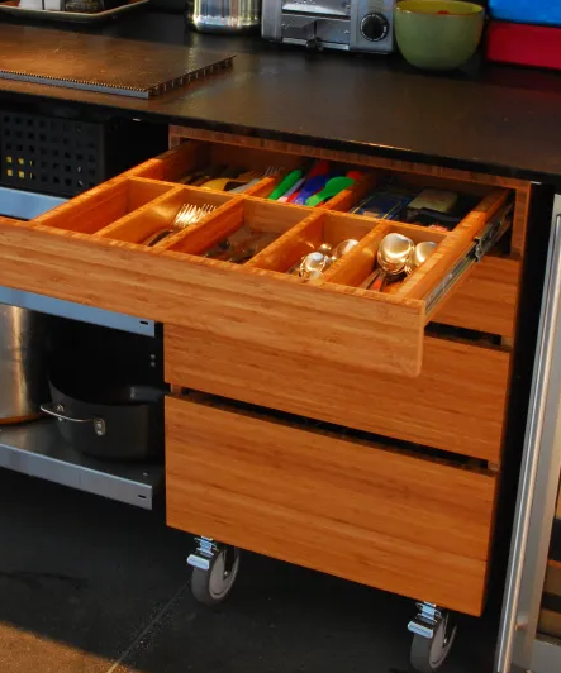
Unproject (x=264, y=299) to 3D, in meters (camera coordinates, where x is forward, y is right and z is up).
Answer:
(1.47, -0.02, 0.05)

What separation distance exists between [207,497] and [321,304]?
32.0 inches

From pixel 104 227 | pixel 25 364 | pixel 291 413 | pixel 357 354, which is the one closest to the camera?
pixel 357 354

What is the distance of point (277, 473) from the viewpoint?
205cm

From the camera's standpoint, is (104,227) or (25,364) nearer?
(104,227)

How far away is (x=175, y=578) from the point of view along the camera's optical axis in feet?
7.80

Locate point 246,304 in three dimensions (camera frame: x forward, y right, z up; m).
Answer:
(1.48, -0.04, 0.04)

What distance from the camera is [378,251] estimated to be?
162 centimetres

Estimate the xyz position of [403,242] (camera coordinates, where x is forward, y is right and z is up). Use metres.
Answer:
(1.61, 0.17, 0.13)

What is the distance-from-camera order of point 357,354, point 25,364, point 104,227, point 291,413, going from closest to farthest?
point 357,354 → point 104,227 → point 291,413 → point 25,364

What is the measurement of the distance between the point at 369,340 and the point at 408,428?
531 millimetres

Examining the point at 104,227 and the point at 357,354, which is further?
the point at 104,227

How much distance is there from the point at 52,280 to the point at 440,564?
0.84 meters

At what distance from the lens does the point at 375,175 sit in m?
1.92

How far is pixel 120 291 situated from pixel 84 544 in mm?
1067

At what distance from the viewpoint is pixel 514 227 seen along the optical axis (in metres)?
1.76

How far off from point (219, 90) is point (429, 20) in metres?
0.43

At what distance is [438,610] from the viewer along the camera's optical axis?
2.08 m

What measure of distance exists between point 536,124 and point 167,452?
866mm

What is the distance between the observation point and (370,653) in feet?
7.15

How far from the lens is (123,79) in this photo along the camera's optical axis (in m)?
2.03

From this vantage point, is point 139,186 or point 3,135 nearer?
point 139,186

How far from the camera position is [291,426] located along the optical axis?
6.59ft
